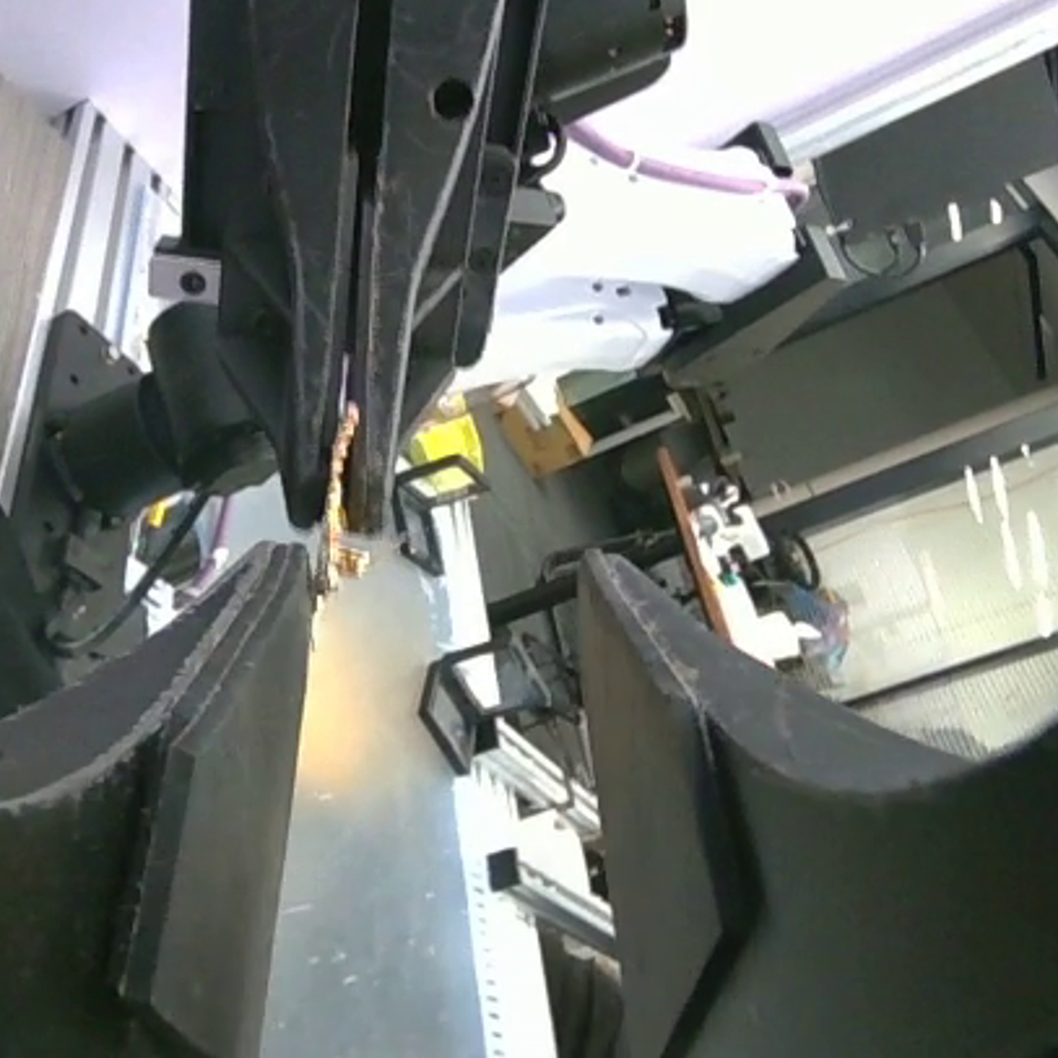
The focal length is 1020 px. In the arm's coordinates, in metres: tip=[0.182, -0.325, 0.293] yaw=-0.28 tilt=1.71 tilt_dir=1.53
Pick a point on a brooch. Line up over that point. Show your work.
Brooch: pixel (339, 474)
Going straight down, the gripper lands: left of the picture
Offset right in the picture ≈ -0.010 m (measured in the arm's xy plane; from this camera angle, the point appears right of the landing spot)
Offset up in the picture ≈ 0.019 m
Picture right, in the arm's axes = (cos(yaw), sin(yaw)) = (cos(-0.28), sin(-0.28)) = (0.961, -0.276)
Picture up, in the arm's axes = (-sin(yaw), cos(yaw)) = (0.276, 0.961)
Move = offset right × picture right + offset up × picture up = -0.010 × (0.961, -0.276) + 0.019 × (0.276, 0.961) = (-0.004, 0.021) m
Goal = tip + move = (0.182, -0.325) + (-0.004, 0.021) = (0.178, -0.304) m
Distance to move = √((-0.004)² + 0.021²) = 0.021 m
Lined up before the move (within 0.02 m)? 0.021 ≥ 0.02, so no
